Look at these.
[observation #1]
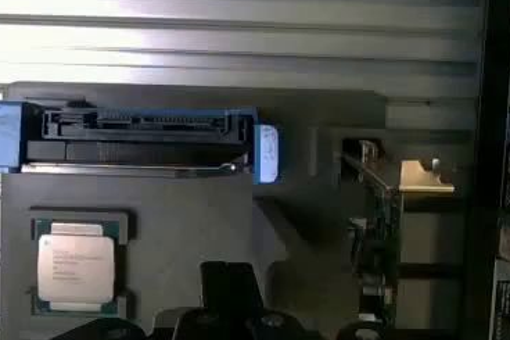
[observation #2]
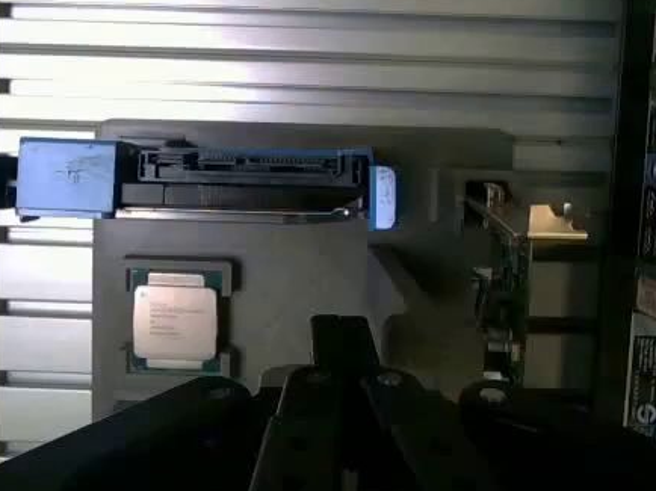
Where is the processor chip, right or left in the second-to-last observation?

left

